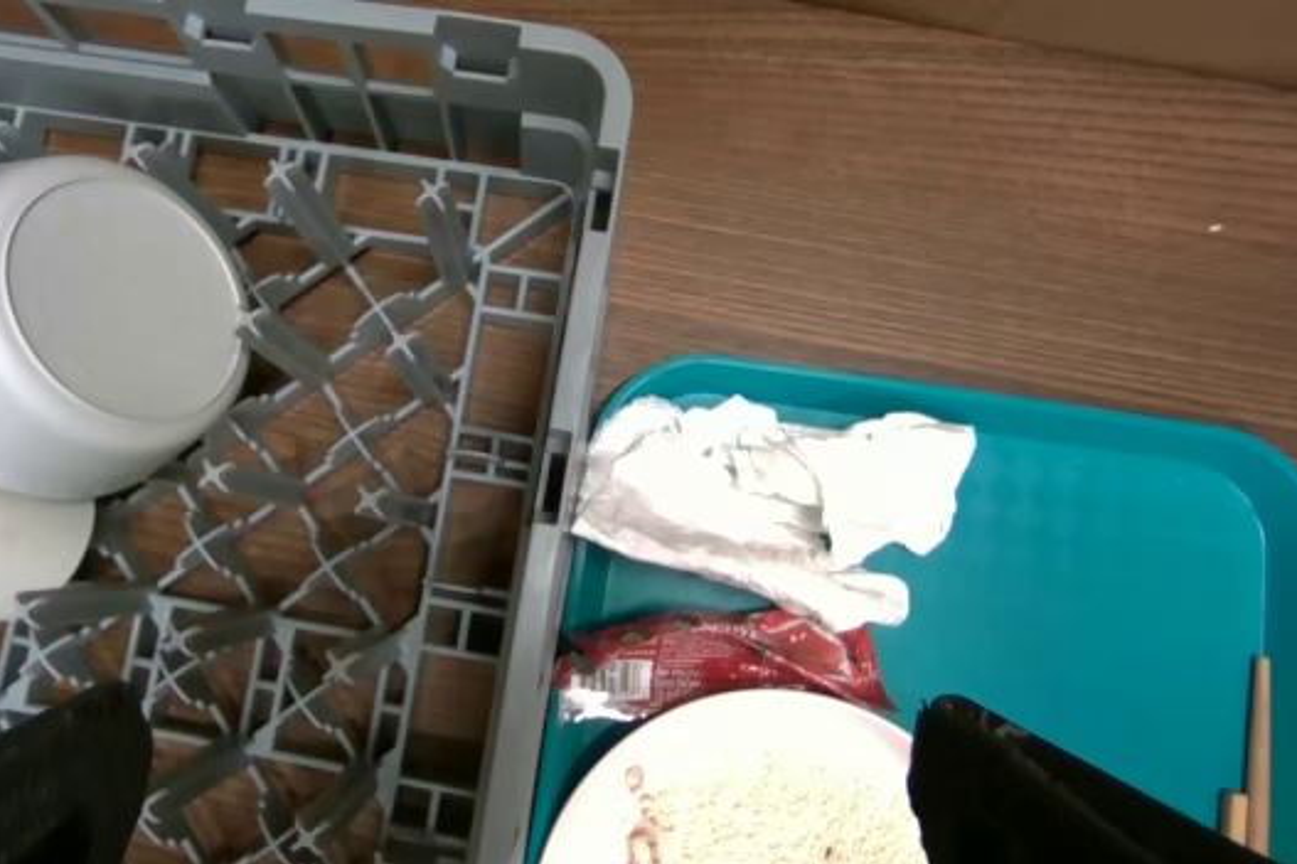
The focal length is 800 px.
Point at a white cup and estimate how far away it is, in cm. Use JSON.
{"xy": [47, 304], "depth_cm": 23.5}
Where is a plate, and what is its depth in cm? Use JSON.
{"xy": [746, 724], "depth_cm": 31.3}
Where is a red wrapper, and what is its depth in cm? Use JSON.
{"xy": [665, 660], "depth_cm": 31.6}
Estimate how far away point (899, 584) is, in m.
0.317
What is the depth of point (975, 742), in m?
0.083
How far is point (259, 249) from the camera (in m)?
0.361
